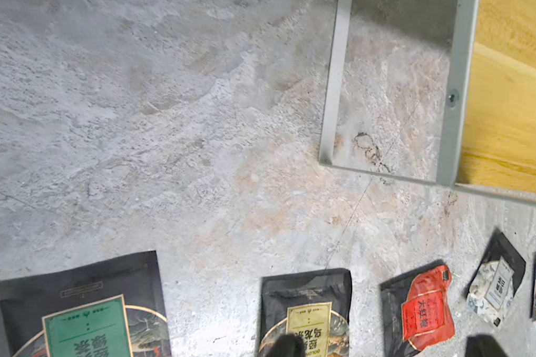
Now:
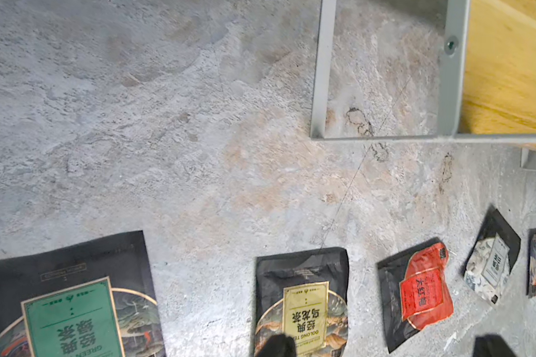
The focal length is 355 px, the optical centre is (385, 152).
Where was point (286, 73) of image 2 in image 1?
[298, 100]
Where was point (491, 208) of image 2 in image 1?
[497, 231]
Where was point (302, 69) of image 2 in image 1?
[313, 95]
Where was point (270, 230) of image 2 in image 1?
[276, 251]
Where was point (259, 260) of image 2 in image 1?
[265, 280]
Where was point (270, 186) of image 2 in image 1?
[278, 209]
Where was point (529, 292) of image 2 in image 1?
[533, 315]
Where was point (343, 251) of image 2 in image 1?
[347, 272]
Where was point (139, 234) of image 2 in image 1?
[152, 254]
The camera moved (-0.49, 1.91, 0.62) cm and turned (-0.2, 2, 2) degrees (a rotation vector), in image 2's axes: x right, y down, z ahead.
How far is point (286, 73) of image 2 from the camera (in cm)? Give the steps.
Same point in image 1: (298, 100)
Lens distortion: small, but non-square pixels can throw off triangulation
Estimated depth ≈ 27.0 cm
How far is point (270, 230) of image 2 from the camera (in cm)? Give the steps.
Same point in image 1: (276, 251)
Lens distortion: small, but non-square pixels can throw off triangulation
Estimated depth ≈ 26.7 cm
